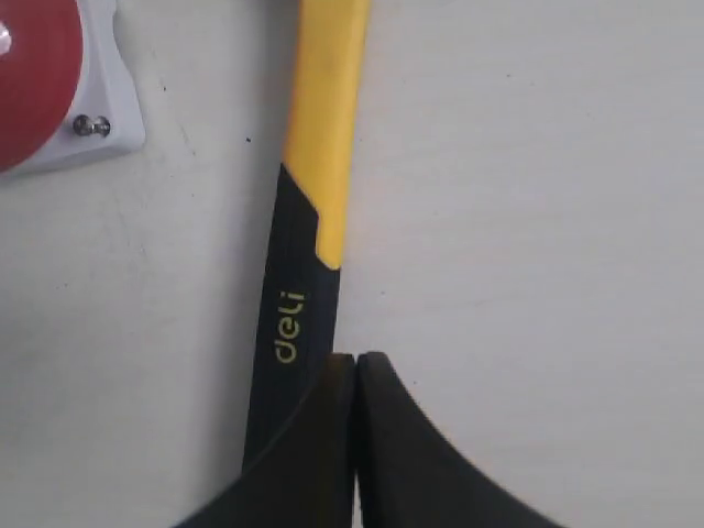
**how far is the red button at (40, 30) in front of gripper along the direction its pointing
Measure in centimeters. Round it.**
9 cm more.

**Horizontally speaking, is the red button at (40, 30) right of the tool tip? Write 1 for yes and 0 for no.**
0

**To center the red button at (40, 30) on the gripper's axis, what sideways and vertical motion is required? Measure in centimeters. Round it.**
You'd move 10 cm to the left and 8 cm up.

